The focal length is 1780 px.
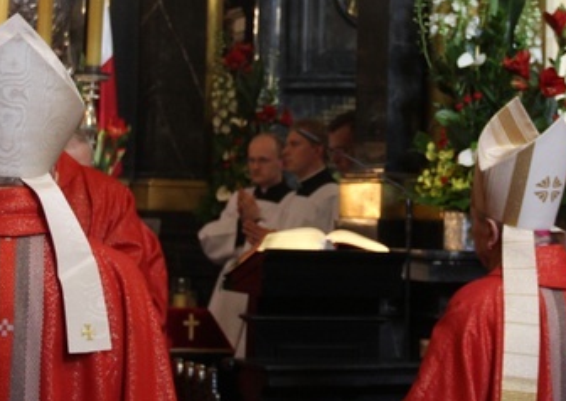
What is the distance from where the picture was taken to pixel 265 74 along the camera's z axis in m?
10.0

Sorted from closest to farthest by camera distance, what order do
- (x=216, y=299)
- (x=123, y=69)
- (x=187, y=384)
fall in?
1. (x=187, y=384)
2. (x=216, y=299)
3. (x=123, y=69)

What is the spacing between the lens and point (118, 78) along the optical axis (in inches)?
406

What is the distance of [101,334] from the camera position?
3910 mm

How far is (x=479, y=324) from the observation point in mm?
4173

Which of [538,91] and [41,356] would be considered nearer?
[41,356]

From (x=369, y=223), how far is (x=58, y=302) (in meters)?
3.10

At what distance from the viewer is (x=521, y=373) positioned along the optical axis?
413cm

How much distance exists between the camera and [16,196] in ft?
13.0

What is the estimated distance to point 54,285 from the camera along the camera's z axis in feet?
12.9

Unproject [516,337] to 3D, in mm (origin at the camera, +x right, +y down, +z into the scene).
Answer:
(544, 320, 4146)

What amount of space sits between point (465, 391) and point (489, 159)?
599 millimetres

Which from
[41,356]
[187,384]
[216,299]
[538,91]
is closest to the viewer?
[41,356]

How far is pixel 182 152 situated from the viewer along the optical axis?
403 inches

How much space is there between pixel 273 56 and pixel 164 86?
4.39 ft

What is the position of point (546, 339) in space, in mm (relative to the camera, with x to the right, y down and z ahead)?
(628, 332, 4235)

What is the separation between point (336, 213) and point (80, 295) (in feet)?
13.9

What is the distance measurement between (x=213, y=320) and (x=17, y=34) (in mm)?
2892

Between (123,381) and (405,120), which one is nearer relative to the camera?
(123,381)

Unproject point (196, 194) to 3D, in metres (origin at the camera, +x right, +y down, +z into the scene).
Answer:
(-0.49, -0.03, 10.17)

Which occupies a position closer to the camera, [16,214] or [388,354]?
[16,214]

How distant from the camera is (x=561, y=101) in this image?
638 cm

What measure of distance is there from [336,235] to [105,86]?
3.52 m
